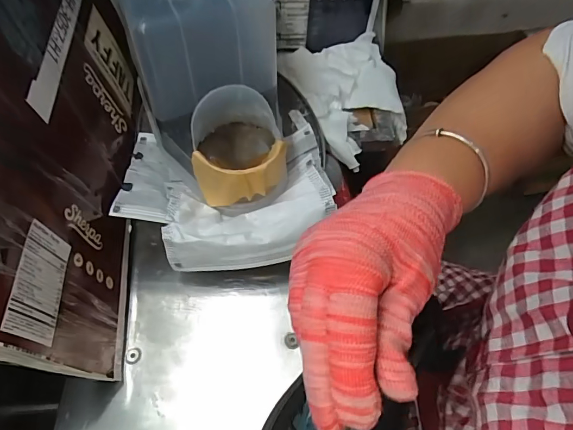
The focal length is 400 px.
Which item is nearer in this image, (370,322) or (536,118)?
(370,322)

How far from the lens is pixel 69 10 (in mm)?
381

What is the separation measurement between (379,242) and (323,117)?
12.79 inches

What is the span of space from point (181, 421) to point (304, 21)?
19.33 inches

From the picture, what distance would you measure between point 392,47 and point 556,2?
53.6 centimetres

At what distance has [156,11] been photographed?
34.1 cm

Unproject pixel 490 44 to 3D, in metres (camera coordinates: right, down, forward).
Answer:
(0.628, -0.526, 1.241)

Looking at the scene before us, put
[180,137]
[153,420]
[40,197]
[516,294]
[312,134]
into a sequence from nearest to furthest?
[516,294], [40,197], [153,420], [180,137], [312,134]

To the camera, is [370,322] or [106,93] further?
[106,93]

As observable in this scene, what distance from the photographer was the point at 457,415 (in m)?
0.266

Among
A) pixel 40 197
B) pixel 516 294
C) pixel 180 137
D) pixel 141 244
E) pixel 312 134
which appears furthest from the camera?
pixel 141 244

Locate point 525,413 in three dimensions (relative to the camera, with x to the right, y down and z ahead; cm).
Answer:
(11.5, 9.6, 19.4)

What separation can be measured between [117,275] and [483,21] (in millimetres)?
1248

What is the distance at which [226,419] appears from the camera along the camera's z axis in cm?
33.5

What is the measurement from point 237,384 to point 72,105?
289mm

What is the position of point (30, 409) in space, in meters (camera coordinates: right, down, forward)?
(-0.246, 0.187, 0.380)

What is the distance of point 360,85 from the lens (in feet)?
1.783

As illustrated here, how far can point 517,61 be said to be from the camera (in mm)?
301

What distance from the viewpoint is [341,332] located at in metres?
0.177

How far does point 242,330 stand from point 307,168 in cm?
17.7

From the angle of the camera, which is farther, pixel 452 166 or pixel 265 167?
pixel 265 167

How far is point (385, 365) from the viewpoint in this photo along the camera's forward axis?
0.596 ft

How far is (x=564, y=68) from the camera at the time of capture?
0.287 metres
